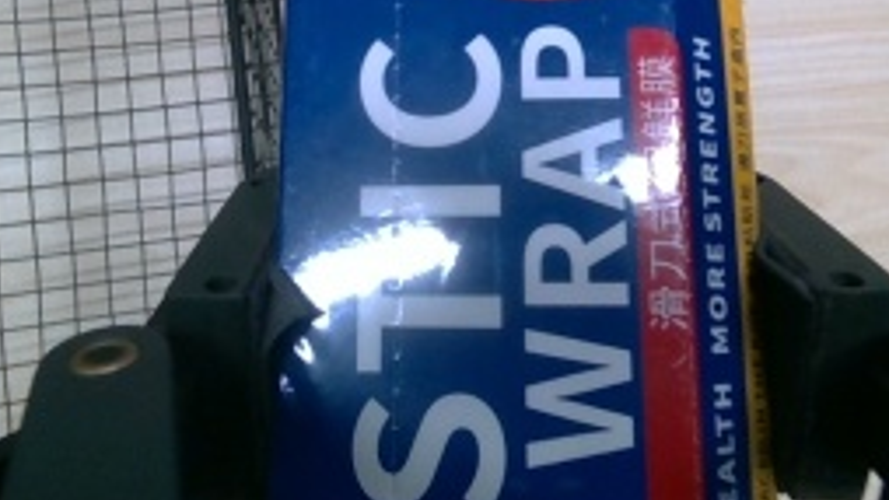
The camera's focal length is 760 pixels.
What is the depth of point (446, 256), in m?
0.079
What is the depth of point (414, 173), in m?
0.081
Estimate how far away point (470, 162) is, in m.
0.081
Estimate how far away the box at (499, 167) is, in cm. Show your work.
Physical size ≈ 5.0 cm
Endpoints: (285, 167), (750, 167)
Apparent size = 750 - 285 = 465 px
Depth = focal length * physical size / apparent size = 760 * 5.0 / 465 = 8.2 cm
